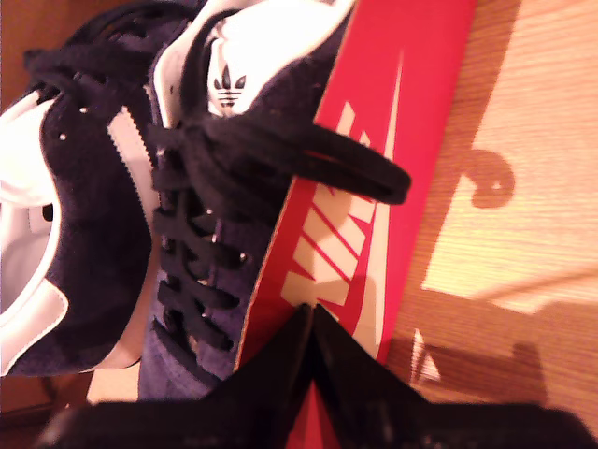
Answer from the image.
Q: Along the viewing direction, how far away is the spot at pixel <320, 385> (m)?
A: Its depth is about 0.108 metres.
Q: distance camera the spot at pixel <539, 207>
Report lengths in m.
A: Roughly 0.165 metres from the viewpoint.
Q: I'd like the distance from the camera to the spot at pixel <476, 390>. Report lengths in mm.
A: Close to 162 millimetres.
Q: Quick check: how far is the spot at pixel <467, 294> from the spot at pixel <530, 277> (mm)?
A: approx 23 millimetres
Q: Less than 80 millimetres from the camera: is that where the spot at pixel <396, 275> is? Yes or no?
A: No
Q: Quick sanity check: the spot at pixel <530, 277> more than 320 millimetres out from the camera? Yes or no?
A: No
